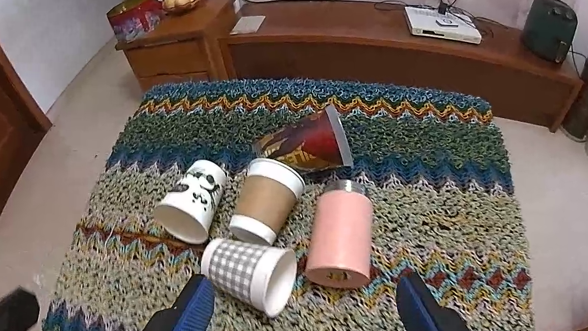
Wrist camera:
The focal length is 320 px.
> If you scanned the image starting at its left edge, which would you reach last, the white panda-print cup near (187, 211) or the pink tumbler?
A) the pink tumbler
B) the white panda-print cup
A
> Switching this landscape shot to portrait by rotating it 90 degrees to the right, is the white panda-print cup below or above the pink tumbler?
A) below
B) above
B
